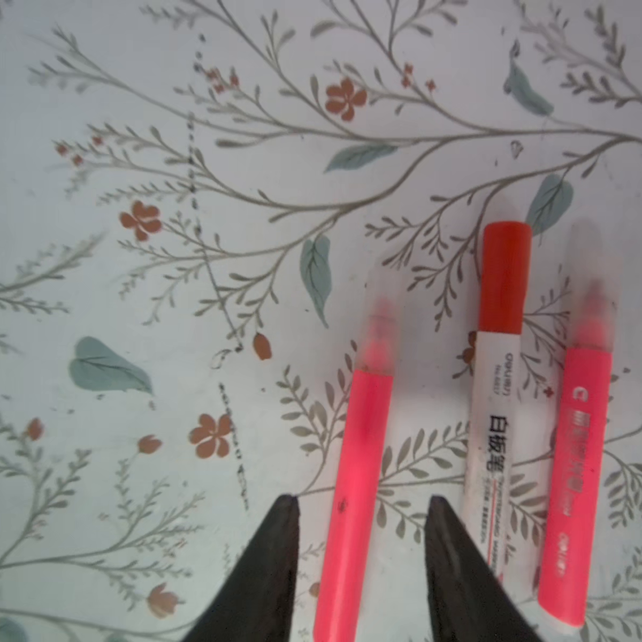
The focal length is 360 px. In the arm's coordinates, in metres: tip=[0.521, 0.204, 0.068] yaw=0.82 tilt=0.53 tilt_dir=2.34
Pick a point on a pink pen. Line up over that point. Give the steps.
Pink pen: pixel (364, 422)
Where the gripper would land: (355, 473)
Error right in the image ≈ 0.003 m
Error up in the image ≈ 0.016 m
Image right, in the arm's axes = (cos(yaw), sin(yaw)) = (cos(0.82), sin(0.82)) = (0.682, 0.731)
Image up, in the arm's axes = (-sin(yaw), cos(yaw)) = (-0.731, 0.682)
Move = error right · image right + error up · image up = 0.003 · (0.682, 0.731) + 0.016 · (-0.731, 0.682) = (-0.010, 0.013) m
New position = tip + move = (0.521, 0.204) + (-0.010, 0.013) = (0.511, 0.217) m
Length of the move = √((-0.010)² + 0.013²) = 0.016 m
Already lined up (within 0.02 m)? 0.016 < 0.02, so yes
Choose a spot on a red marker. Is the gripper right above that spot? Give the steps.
Red marker: pixel (497, 422)
Where the gripper would land: (355, 473)
Error right in the image ≈ 0.049 m
Error up in the image ≈ 0.016 m
Image right, in the arm's axes = (cos(yaw), sin(yaw)) = (cos(0.82), sin(0.82)) = (0.682, 0.731)
Image up, in the arm's axes = (-sin(yaw), cos(yaw)) = (-0.731, 0.682)
Move = error right · image right + error up · image up = 0.049 · (0.682, 0.731) + 0.016 · (-0.731, 0.682) = (0.022, 0.047) m
New position = tip + move = (0.521, 0.204) + (0.022, 0.047) = (0.543, 0.251) m
Length of the move = √(0.022² + 0.047²) = 0.052 m
Lined up (within 0.02 m)? 0.052 ≥ 0.02, so no
